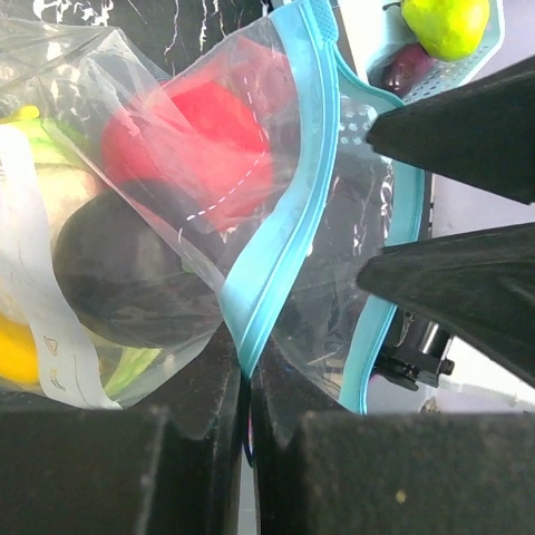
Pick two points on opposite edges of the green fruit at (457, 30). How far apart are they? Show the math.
Physical size ≈ 7.4 cm
Opposite edges: (412, 30), (484, 30)
Size in pixels = 484 − 412 = 72 px
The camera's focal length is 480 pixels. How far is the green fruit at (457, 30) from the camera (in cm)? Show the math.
Distance from the camera = focal length × physical size ÷ size in pixels = 480 × 7.4 ÷ 72 = 49.3 cm
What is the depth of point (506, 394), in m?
0.419
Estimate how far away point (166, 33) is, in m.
0.365
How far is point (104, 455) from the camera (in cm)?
3.2
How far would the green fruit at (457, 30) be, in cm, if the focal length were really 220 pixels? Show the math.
Distance from the camera = focal length × physical size ÷ size in pixels = 220 × 7.4 ÷ 72 = 22.6 cm
